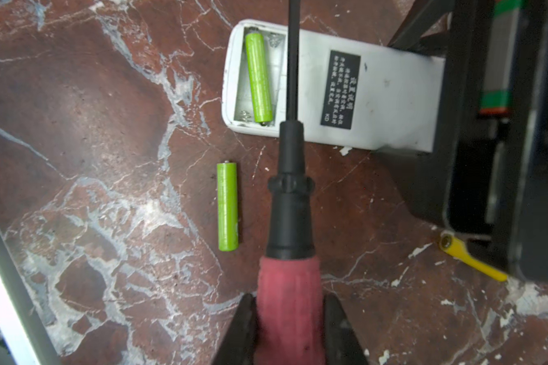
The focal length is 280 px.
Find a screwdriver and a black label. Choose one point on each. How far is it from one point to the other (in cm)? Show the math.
Screwdriver: at (289, 363), depth ≈ 7.4 cm
Black label: at (344, 63), depth ≈ 15.0 cm
Offset in the image plane ≈ 10.1 cm
Depth offset = 15.0 - 7.4 = 7.6 cm
Distance = √(offset in the image plane² + depth offset²) = √(10.1² + 7.6²) = 12.6 cm
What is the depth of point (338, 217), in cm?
16.4
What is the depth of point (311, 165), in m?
0.163
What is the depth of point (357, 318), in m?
0.163
